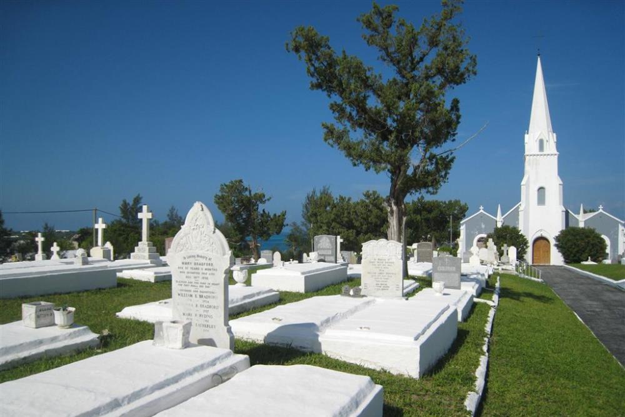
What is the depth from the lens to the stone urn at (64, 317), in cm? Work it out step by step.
Edges: (54, 317), (74, 317)
Physical span parallel to the image plane ≈ 27.4 cm
Span in pixels = 74 - 54 = 20 px
Focal length ≈ 470 px
Distance = focal length × physical span / span in pixels = 470 × 27.4 / 20 = 643.9 cm
